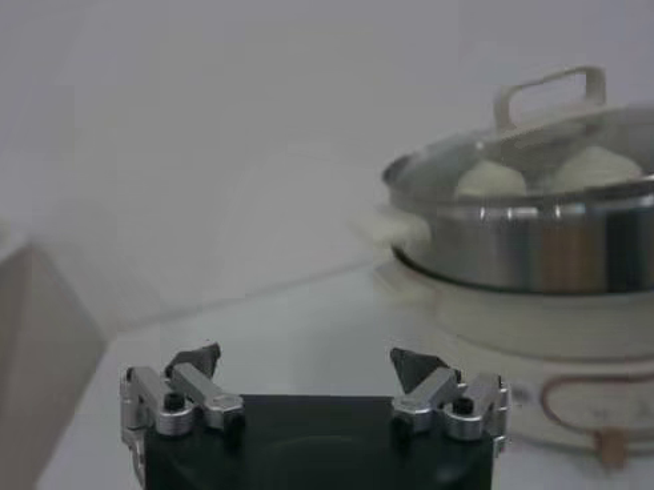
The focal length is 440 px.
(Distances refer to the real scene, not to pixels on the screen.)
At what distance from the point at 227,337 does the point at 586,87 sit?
2.259 ft

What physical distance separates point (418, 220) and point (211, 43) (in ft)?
1.48

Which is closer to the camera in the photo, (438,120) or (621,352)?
(621,352)

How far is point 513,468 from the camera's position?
360 millimetres

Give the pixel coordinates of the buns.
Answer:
(592, 169)

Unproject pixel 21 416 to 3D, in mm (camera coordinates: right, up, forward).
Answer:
(-552, -310, 740)

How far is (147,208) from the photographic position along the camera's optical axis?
2.227 feet

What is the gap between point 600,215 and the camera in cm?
27.3

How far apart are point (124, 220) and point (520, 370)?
59.2 cm

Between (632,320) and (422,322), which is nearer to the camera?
(632,320)

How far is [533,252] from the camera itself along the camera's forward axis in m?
0.30

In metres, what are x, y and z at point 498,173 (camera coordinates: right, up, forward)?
(0.175, 0.073, 0.464)

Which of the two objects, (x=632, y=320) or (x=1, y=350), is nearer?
(x=632, y=320)

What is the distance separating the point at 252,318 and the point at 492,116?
0.50 metres

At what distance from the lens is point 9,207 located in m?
0.64

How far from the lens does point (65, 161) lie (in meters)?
0.64

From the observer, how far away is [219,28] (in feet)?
2.03

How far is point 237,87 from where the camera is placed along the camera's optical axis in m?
0.65
